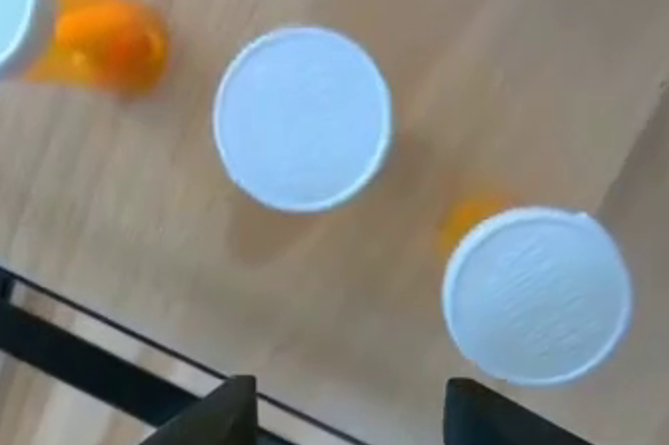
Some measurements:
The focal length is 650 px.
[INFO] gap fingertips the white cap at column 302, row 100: 51 mm.
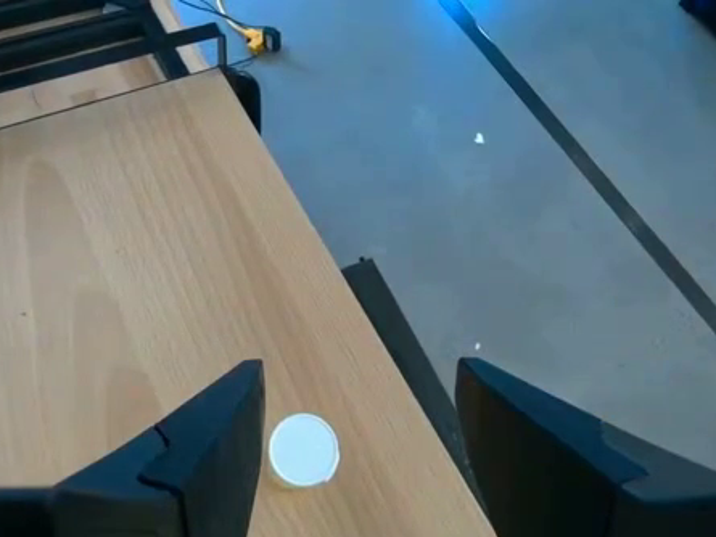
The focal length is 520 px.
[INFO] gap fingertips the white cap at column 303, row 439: 94 mm.
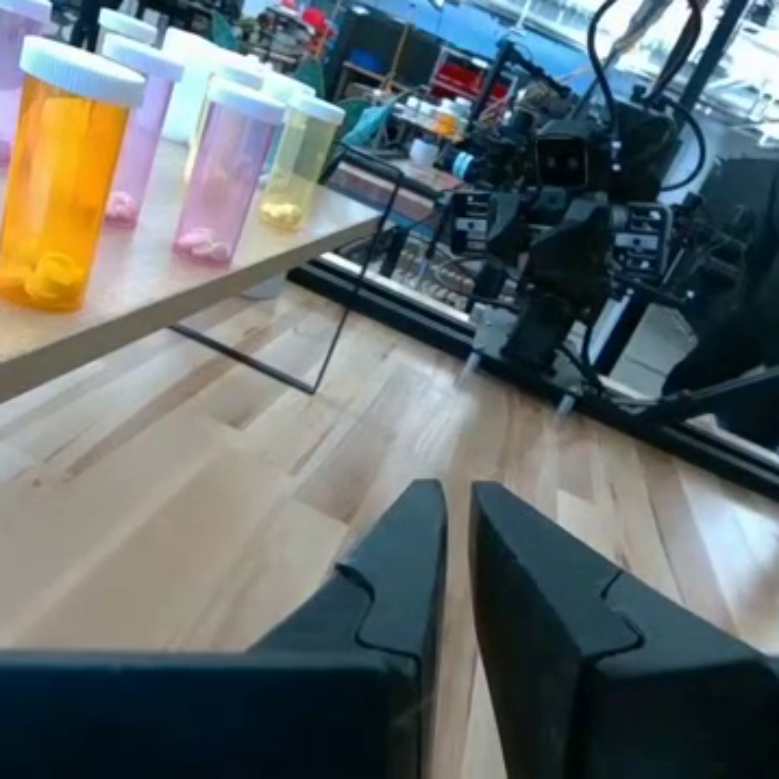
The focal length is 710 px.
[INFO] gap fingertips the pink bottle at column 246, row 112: 183 mm.
